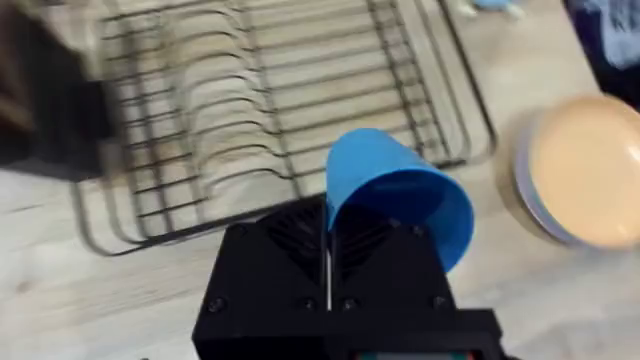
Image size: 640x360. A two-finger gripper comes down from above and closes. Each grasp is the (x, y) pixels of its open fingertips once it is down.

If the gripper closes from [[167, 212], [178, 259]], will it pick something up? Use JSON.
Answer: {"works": true}

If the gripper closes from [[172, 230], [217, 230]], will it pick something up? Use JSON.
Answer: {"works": false, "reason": "finger_hits_object"}

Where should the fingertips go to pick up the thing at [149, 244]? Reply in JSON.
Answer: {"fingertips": [[168, 222], [175, 249]]}

